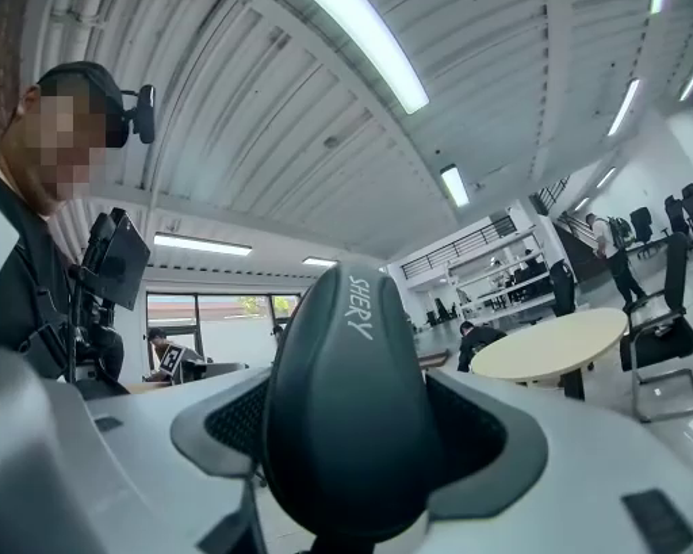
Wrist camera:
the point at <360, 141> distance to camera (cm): 180
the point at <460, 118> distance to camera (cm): 167
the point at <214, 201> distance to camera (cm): 197
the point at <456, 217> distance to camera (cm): 388
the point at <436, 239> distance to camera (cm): 448
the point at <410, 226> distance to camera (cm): 398
